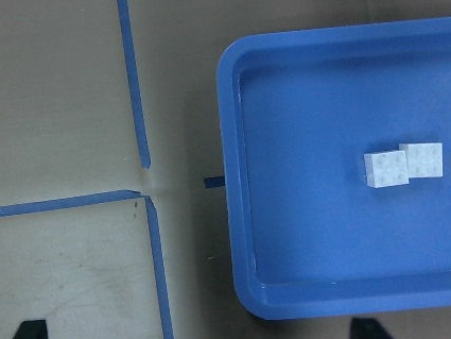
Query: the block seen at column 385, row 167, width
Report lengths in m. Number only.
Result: 0.036
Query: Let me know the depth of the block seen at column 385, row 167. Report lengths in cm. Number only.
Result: 46.4
